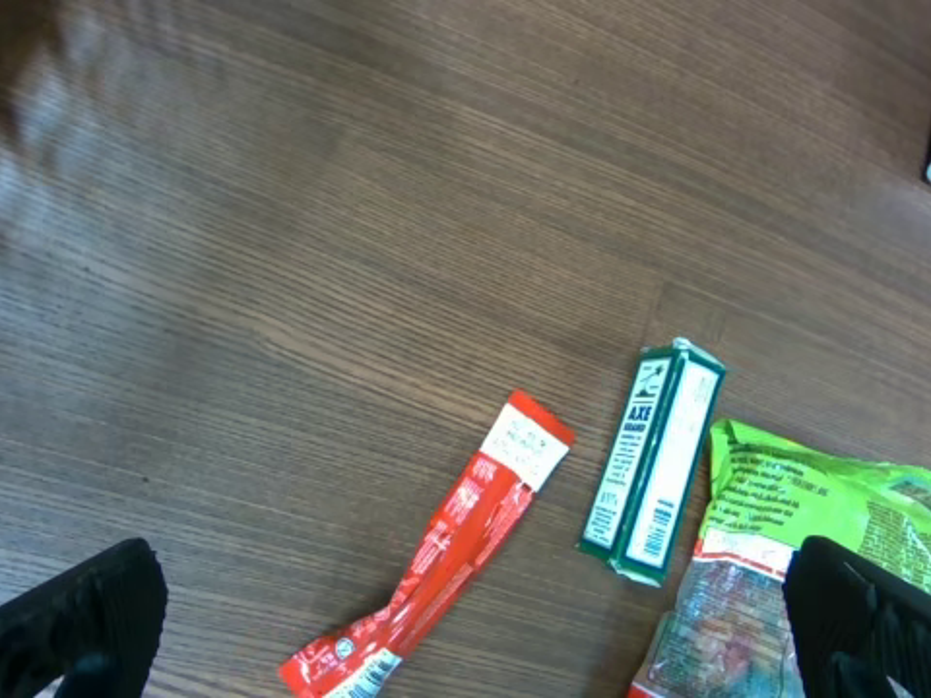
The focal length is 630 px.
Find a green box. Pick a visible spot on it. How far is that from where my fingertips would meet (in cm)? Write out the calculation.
Where the fingertips would meet: pixel (472, 573), depth ≈ 9.5 cm
Green box: pixel (629, 534), depth ≈ 24.8 cm
Ahead = object depth - fingertip depth = 24.8 - 9.5 = 15.3 cm
Right of the fingertips ≈ 6.0 cm
Down from the fingertips ≈ 3.9 cm
Total distance = √(ahead² + right² + down²) = √(15.3² + 6.0² + 3.9²) = 16.9 cm
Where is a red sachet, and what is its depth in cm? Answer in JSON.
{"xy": [342, 667], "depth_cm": 23.7}
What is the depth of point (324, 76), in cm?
27.0
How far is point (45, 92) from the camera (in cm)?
24.1
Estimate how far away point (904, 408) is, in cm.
33.5
